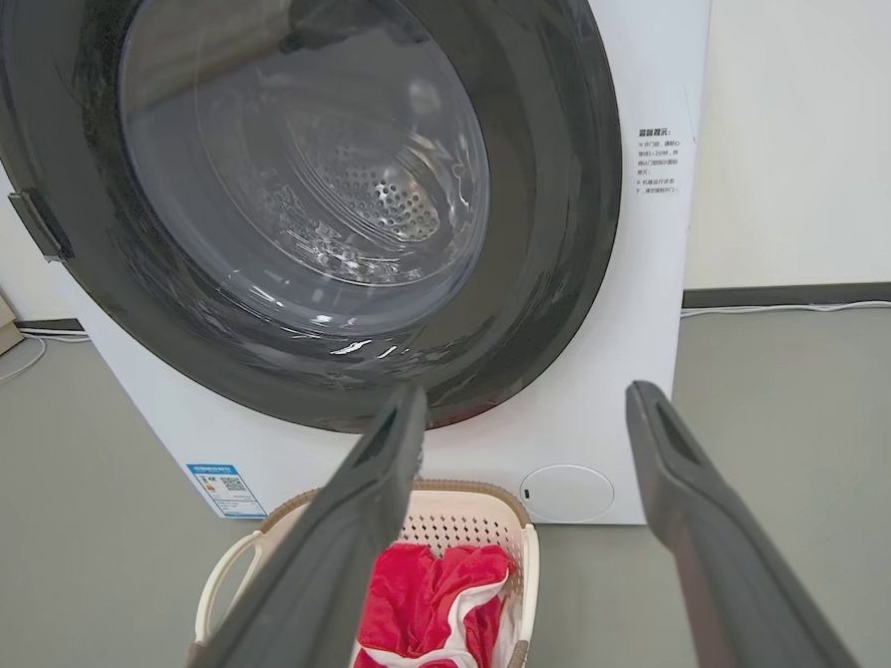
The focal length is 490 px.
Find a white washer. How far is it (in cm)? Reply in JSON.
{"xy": [92, 69], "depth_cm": 36.3}
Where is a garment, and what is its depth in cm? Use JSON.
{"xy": [431, 613], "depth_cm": 49.2}
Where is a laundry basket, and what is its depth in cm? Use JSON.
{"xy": [463, 513], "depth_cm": 56.0}
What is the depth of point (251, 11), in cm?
36.1
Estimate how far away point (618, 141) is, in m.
0.342
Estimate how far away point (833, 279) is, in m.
1.001
